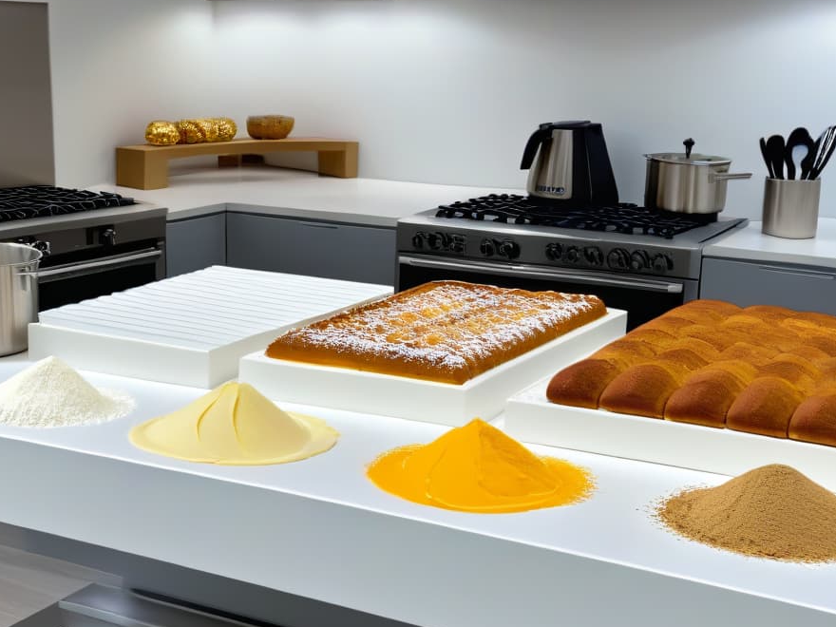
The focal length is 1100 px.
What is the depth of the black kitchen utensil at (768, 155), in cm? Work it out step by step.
Opposite edges: (763, 137), (770, 177)
Real size ≈ 13.2 cm
Size in the image = √((770 − 763)² + (177 − 137)²) = 41 px
Distance from the camera = focal length × real size ÷ size in the image = 1100 × 13.2 ÷ 41 = 354.1 cm
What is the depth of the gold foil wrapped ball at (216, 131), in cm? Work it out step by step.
Opposite edges: (200, 130), (237, 128)
Real size ≈ 15.3 cm
Size in the image = √((237 − 200)² + (130 − 128)²) = 37 px
Distance from the camera = focal length × real size ÷ size in the image = 1100 × 15.3 ÷ 37 = 454.9 cm
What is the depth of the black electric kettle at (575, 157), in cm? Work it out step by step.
Opposite edges: (520, 166), (612, 166)
Real size ≈ 31.7 cm
Size in the image = 612 − 520 = 92 px
Distance from the camera = focal length × real size ÷ size in the image = 1100 × 31.7 ÷ 92 = 379.0 cm
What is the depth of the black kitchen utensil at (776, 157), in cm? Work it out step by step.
Opposite edges: (774, 134), (774, 179)
Real size ≈ 14.2 cm
Size in the image = 179 − 134 = 45 px
Distance from the camera = focal length × real size ÷ size in the image = 1100 × 14.2 ÷ 45 = 347.1 cm
